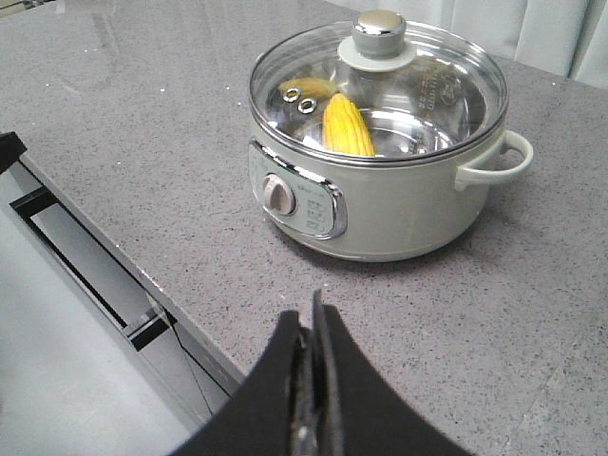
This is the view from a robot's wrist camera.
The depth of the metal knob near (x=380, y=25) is 0.39 m.
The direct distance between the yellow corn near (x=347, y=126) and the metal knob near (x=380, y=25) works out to 0.10 m.
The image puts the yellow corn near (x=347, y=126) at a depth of 0.47 m.
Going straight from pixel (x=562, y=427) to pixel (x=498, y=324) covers 0.09 m.
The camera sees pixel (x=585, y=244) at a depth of 0.47 m.
